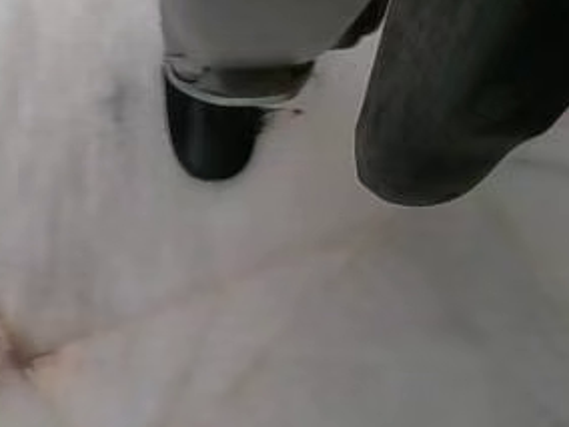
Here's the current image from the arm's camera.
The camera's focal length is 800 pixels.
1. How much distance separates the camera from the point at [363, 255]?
63.5 centimetres
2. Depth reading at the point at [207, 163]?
61.2 centimetres
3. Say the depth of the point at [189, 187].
61.8 centimetres
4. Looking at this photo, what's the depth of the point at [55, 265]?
59.8 centimetres
